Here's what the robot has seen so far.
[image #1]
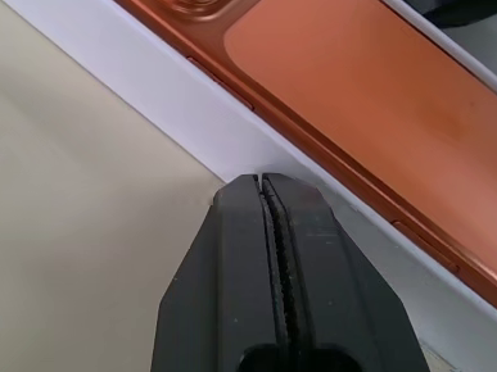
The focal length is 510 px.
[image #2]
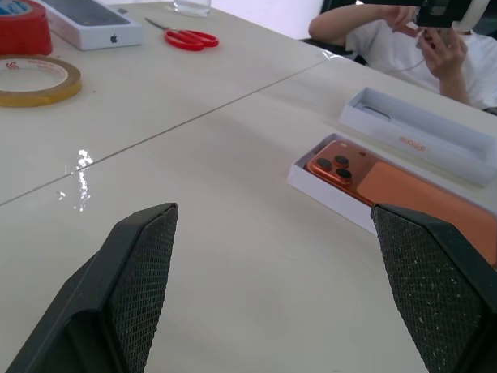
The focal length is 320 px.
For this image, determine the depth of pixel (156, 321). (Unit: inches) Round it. 3 inches
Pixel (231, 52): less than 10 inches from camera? No
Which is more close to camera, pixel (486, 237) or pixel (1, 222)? Pixel (1, 222)
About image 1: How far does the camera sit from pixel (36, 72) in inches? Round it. 4 inches
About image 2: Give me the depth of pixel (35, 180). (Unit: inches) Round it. 9 inches
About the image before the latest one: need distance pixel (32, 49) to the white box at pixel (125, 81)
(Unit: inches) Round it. 1 inch
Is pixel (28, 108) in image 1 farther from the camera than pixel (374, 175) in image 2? No
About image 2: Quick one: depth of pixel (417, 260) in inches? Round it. 3 inches
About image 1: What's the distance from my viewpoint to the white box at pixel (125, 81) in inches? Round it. 4 inches
